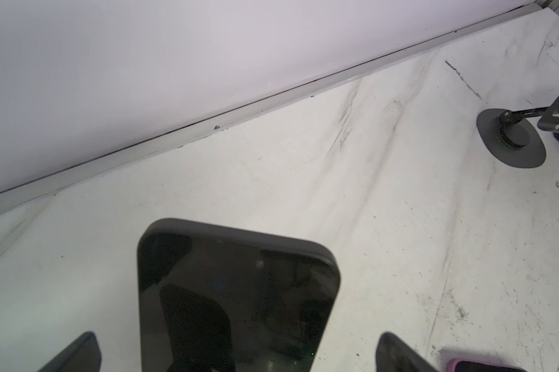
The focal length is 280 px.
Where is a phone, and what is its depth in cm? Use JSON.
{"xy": [238, 291], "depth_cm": 9.8}
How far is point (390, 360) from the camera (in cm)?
8.8
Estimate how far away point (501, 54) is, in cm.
40.8
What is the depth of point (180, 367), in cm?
11.9
